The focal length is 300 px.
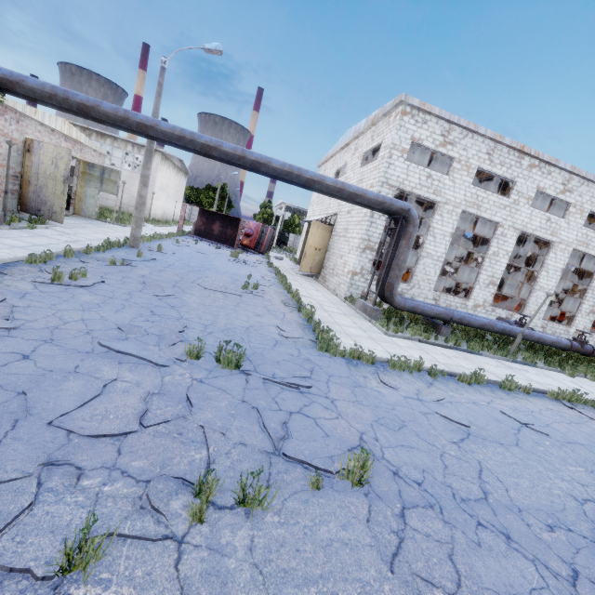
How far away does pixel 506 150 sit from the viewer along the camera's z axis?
17.5 meters

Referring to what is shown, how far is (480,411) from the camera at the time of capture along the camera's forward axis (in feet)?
22.3

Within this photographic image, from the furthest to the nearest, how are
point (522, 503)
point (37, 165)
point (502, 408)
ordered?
point (37, 165) → point (502, 408) → point (522, 503)

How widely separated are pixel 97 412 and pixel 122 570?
188 centimetres

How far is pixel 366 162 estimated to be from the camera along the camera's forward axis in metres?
28.1

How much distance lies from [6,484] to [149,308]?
5.35 m

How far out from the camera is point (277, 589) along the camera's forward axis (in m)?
2.28

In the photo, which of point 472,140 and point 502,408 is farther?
point 472,140

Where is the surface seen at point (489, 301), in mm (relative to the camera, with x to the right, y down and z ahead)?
(12785, 279, 19812)

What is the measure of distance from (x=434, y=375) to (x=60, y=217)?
19130 millimetres

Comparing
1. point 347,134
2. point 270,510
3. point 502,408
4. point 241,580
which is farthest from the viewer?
point 347,134

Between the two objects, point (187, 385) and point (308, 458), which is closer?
point (308, 458)

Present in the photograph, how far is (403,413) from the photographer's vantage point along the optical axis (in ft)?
18.7

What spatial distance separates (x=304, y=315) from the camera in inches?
420

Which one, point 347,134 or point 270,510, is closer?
point 270,510

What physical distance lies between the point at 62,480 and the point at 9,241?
1129 cm

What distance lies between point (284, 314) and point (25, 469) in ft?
26.5

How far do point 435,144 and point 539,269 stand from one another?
11.4 m

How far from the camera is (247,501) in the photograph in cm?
289

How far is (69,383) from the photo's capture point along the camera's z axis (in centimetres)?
392

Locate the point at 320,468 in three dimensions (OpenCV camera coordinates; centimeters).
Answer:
(28, 208, 362)

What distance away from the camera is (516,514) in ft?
12.6

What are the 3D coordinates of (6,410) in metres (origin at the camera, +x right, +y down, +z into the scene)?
(-3.20, 1.24, 3.28)
